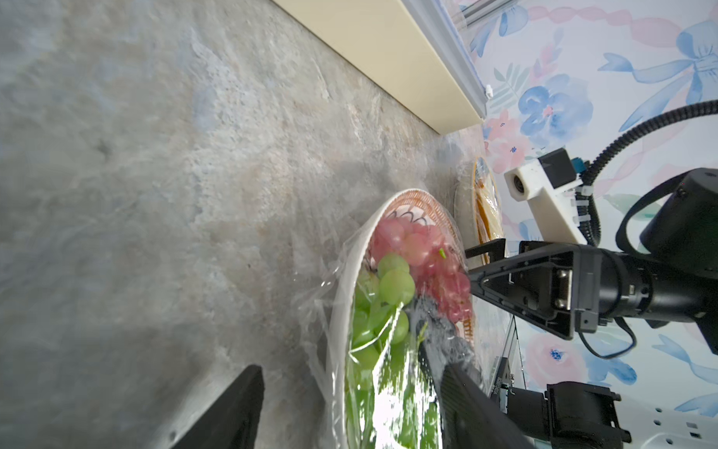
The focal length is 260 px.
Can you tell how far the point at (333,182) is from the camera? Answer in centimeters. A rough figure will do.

The point at (333,182) sits about 17 centimeters away.

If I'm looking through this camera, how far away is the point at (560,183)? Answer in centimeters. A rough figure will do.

Estimated at 24 centimeters.

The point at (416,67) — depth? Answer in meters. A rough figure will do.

0.22 meters from the camera.

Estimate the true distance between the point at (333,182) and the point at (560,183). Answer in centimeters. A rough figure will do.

Roughly 21 centimeters.

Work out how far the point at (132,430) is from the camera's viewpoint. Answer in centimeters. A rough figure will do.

I'd say 8 centimeters.

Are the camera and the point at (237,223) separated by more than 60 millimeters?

Yes.

